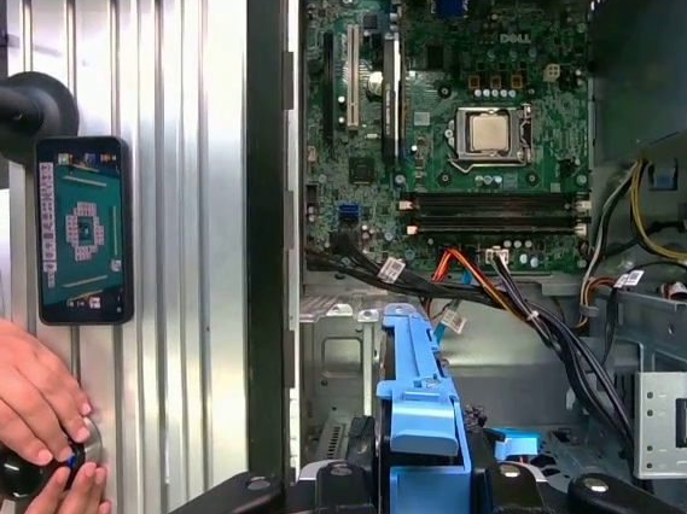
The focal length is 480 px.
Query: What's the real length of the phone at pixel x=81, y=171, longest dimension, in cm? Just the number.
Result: 16.4
